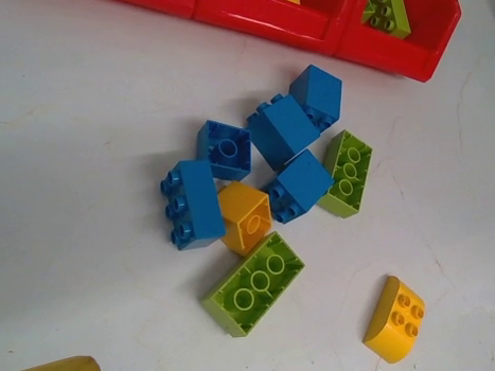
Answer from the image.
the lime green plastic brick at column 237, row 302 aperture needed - 0.031 m
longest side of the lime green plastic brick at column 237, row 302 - 0.066 m
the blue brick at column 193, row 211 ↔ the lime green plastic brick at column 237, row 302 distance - 0.063 m
